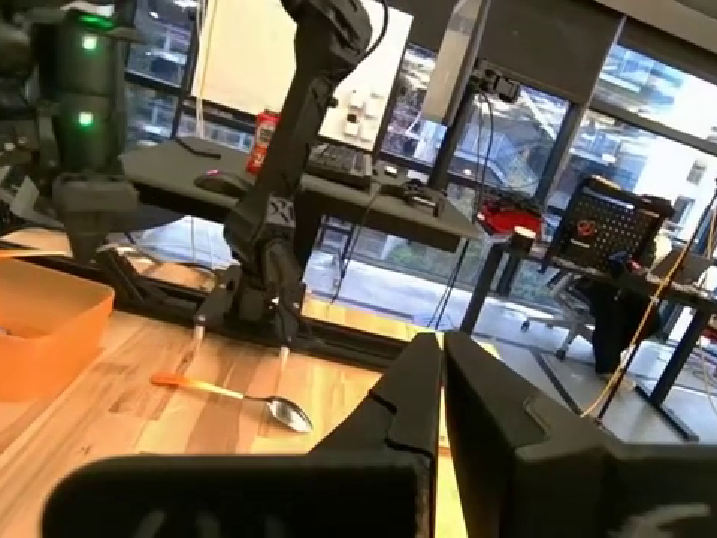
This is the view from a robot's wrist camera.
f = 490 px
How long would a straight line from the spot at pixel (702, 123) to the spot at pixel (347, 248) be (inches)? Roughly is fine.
108 in
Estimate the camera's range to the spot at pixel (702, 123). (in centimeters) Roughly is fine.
330 cm
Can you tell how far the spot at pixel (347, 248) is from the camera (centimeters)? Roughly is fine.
345 cm
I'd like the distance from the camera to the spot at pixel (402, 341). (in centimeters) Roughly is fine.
73 cm
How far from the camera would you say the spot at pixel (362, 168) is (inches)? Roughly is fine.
45 in
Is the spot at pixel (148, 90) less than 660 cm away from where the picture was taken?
yes
